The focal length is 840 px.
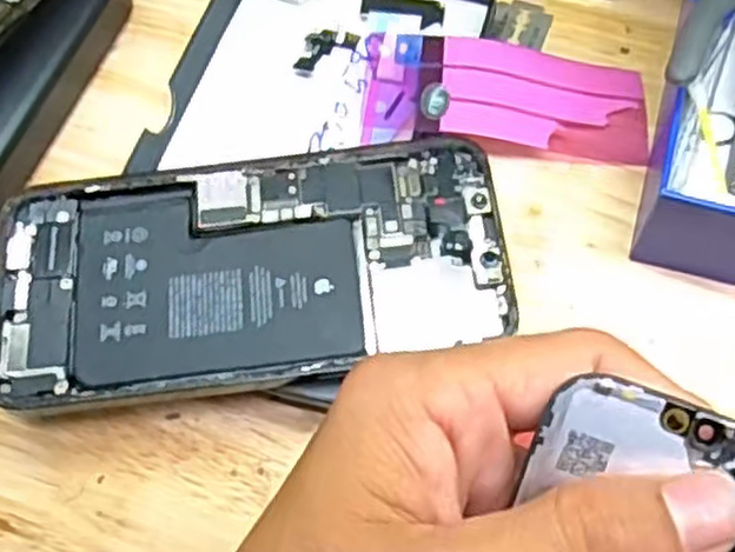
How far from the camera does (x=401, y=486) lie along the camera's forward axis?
0.507ft

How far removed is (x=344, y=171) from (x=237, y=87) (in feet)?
0.228

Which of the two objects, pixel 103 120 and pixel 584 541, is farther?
pixel 103 120

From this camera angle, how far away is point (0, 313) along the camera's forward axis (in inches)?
10.35

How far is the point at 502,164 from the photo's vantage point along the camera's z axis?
0.980 ft

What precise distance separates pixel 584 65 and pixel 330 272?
0.420 feet

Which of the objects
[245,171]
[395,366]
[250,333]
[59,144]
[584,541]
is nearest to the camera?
[584,541]

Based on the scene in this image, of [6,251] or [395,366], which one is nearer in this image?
[395,366]

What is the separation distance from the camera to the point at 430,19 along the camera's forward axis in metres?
0.327

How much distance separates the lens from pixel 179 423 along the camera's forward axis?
268 millimetres

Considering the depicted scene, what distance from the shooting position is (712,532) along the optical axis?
0.492 feet

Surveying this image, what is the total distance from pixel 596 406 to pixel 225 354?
12.4cm

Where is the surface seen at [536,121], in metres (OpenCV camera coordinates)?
(0.060, -0.055, 0.298)

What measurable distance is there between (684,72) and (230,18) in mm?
175

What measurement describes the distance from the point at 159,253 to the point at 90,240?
0.081 ft

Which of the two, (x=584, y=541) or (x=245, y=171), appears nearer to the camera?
(x=584, y=541)

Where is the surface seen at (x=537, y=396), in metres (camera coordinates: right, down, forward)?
(0.034, 0.024, 0.169)

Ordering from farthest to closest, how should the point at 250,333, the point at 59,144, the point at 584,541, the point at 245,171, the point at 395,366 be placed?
the point at 59,144 → the point at 245,171 → the point at 250,333 → the point at 395,366 → the point at 584,541

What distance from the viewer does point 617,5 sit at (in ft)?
1.080

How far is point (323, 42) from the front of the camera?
1.071 ft

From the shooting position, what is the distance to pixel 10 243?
27.4cm

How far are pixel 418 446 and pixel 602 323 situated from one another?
0.136m

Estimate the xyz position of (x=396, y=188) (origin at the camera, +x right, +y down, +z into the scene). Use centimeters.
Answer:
(0.9, -2.8, 27.4)
